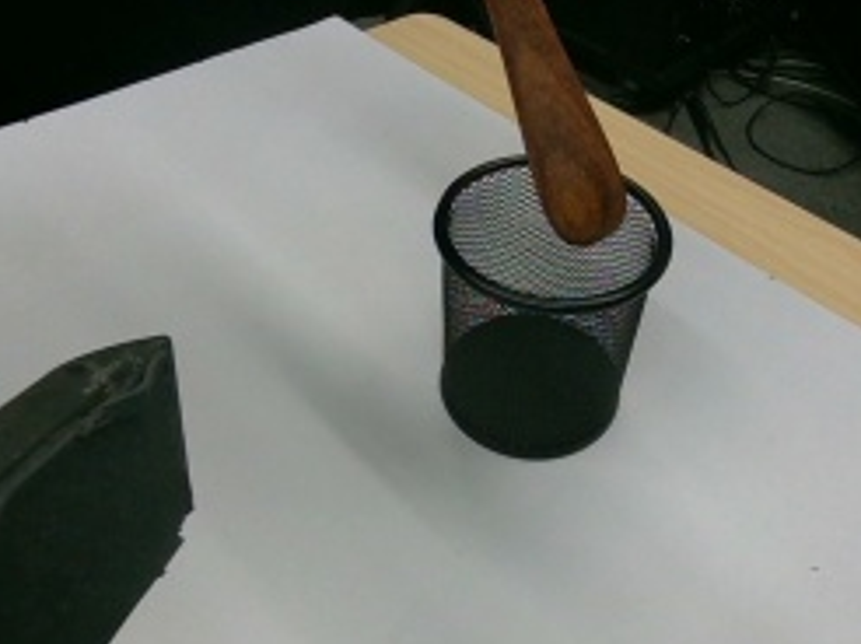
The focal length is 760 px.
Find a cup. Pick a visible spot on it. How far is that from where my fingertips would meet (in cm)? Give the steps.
Where the fingertips would meet: pixel (545, 358), depth ≈ 11.2 cm
Cup: pixel (544, 274), depth ≈ 32.8 cm
Ahead = object depth − fingertip depth = 32.8 − 11.2 = 21.6 cm
Right of the fingertips ≈ 1.7 cm
Down from the fingertips ≈ -2.3 cm
Distance = √(ahead² + right² + down²) = √(21.6² + 1.7² + (-2.3)²) = 21.8 cm
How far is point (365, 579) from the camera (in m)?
0.288
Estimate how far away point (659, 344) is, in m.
0.379
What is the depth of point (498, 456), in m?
0.329
